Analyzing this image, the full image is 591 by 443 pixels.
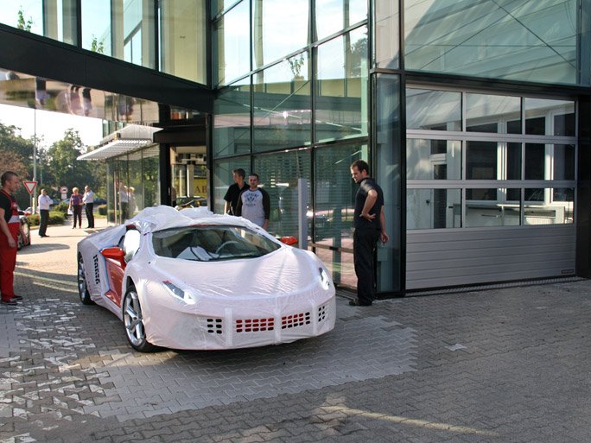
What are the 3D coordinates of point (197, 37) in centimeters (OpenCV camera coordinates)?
(-250, -470, 1413)

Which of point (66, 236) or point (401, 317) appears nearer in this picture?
point (401, 317)

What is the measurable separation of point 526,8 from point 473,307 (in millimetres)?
5204

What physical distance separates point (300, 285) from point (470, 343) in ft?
6.60

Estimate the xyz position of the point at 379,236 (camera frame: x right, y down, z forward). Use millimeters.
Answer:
(1171, 204, 7791)

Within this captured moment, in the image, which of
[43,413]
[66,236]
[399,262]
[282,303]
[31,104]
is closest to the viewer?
[43,413]

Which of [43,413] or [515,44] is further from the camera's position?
[515,44]

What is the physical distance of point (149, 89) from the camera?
38.4 ft

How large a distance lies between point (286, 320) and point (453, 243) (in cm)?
467

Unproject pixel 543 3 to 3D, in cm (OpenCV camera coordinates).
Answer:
(417, -367, 949)

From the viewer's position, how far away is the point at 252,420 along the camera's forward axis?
401 centimetres

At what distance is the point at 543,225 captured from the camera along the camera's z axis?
991 centimetres

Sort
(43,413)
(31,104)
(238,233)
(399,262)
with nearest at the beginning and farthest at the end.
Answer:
1. (43,413)
2. (238,233)
3. (399,262)
4. (31,104)

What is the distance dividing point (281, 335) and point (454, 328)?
2.50 meters

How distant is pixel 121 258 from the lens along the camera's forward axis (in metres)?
6.23

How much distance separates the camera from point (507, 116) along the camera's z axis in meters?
9.65

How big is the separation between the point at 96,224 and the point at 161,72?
19.8 m

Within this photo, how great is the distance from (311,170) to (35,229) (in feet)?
73.9

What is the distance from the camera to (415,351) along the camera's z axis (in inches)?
225

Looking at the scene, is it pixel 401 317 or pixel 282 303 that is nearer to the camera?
pixel 282 303

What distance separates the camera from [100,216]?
4671cm

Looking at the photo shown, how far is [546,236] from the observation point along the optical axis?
990cm

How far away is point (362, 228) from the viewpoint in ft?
25.4
